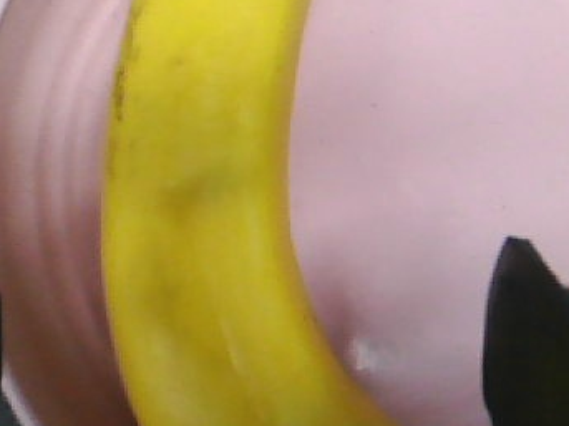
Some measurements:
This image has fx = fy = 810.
Say the depth of the spot at pixel 412,183. Give it in millimetres. -> 204
Q: distance between the spot at pixel 463,153 and the spot at pixel 327,320 (millimetres)? -> 55
What's the camera depth reading for the spot at pixel 329,201 (millimetres)? -> 201
Order the spot at pixel 170,198 and the spot at pixel 463,153 by distance to the camera: which is closest? -> spot at pixel 170,198
How far is the spot at pixel 329,201 located from the spot at pixel 9,300 (millimetres)? -> 78
the depth at the spot at pixel 9,300 (millimetres)? -> 166
